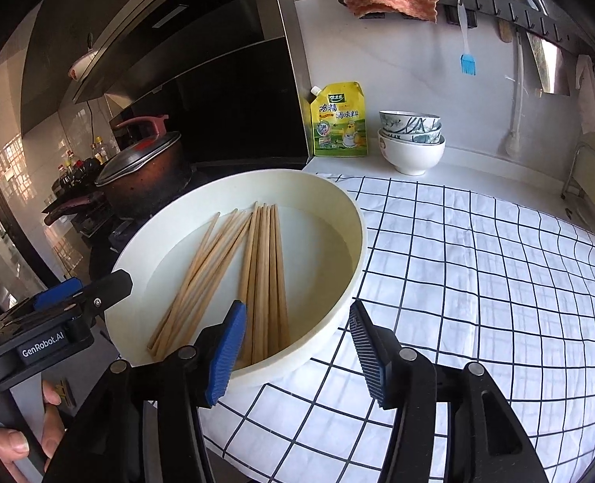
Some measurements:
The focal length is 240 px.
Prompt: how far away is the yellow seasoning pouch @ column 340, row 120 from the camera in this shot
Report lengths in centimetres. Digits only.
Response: 48.3

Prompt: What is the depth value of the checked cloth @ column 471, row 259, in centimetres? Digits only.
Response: 24.5

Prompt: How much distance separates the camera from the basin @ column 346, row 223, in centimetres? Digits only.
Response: 25.6

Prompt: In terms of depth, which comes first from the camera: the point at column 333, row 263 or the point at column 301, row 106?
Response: point at column 333, row 263

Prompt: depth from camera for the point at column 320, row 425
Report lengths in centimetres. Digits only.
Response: 15.1

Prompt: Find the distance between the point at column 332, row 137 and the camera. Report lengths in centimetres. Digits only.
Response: 50.2

